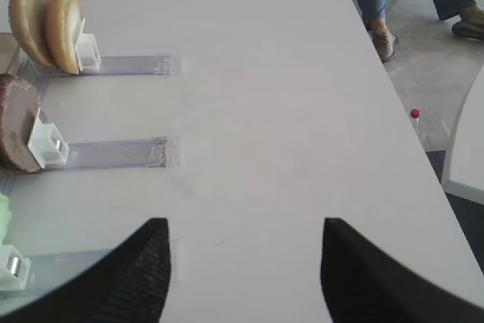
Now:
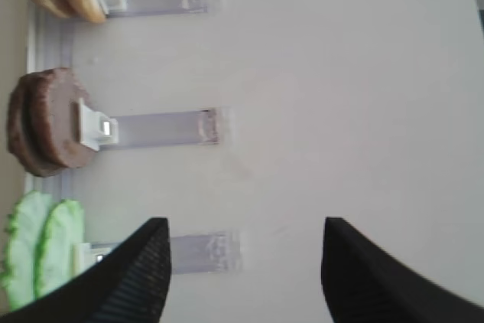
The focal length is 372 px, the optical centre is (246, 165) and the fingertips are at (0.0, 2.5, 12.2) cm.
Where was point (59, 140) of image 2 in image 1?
[8, 127]
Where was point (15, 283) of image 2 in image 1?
out of view
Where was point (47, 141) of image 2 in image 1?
out of view
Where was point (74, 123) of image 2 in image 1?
[26, 131]
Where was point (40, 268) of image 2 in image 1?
out of view
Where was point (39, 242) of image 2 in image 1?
out of view
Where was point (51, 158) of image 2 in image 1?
out of view
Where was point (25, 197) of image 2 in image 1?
out of view
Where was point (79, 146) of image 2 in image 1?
[25, 149]
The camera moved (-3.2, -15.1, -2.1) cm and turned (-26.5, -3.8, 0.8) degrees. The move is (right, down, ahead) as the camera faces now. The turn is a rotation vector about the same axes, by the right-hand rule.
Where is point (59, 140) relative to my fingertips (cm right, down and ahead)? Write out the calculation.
Same point in image 1: (8, 127)
Lens distortion: small
Corrected for the turn = (8, 127) rotated by (26.5, 3.8, -0.8) degrees = (3, -60)
Parallax in y = -60 - 140 = -200 px
Pixels from centre = -60 - 165 = -225 px
Depth = (focal length * move down - pixels from centre * move ahead) / parallax = (372 * (-15.1) - (-225) * (-2.1)) / (-200) = (-5617.2 - 472.5) / (-200) = -6089.7 / (-200) = 30.4 cm
Right of the camera = (x - centre x) * depth / focal length = (59 - 246) * 30.4 / 372 = -15.3 cm
Down from the camera = (y - centre y) * depth / focal length = (140 - 165) * 30.4 / 372 = -2.0 cm
From the fingertips = (right, down, depth) - fingertips = (-15.3, -2.0, 30.4) - (0.0, 2.5, 12.2) = (-15.3, -4.5, 18.2) cm
If I closed now, would that point be between the fingertips? no
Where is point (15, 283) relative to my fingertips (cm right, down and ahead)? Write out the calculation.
Same point in image 1: out of view, so can't triangulate
Estimated depth ~ 23.5 cm
Right of the camera ~ -14.4 cm
Down from the camera ~ 7.4 cm
From the fingertips = (right, down, depth) - fingertips = (-14.4, 7.4, 23.5) - (0.0, 2.5, 12.2) = (-14.4, 4.9, 11.3) cm
If I closed now, would that point be between the fingertips? no
